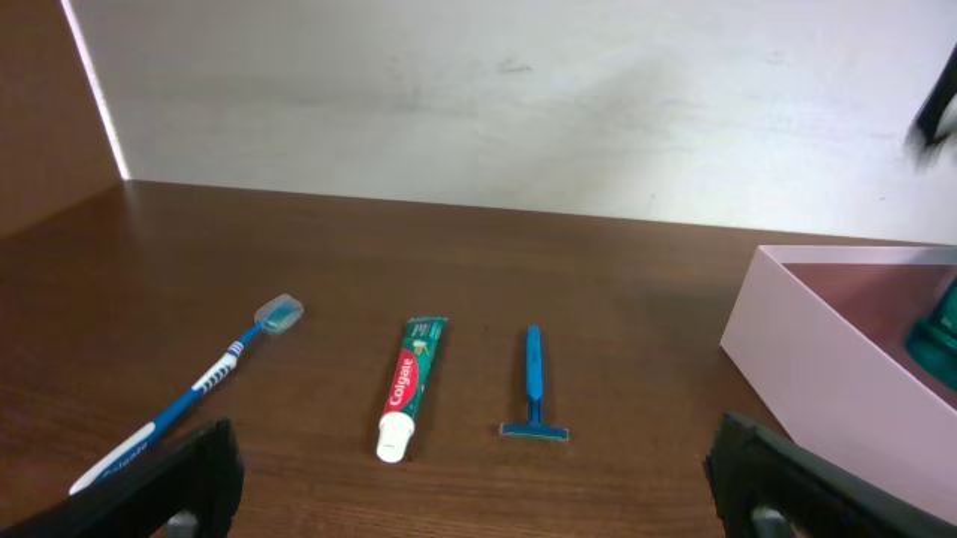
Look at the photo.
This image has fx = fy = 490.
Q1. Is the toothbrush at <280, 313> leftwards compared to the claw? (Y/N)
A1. Y

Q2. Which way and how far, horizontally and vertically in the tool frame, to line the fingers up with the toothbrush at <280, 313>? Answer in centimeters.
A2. 16.2 cm left, 13.4 cm down

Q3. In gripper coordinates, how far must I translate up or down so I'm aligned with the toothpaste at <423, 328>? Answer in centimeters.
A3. 13.9 cm down

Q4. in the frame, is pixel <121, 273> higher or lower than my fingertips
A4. higher

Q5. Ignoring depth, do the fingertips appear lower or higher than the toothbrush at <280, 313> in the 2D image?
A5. lower

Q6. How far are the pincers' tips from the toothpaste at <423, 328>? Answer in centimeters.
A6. 29.5 cm

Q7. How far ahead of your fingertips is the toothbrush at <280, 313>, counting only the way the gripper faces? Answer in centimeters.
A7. 26.9 cm

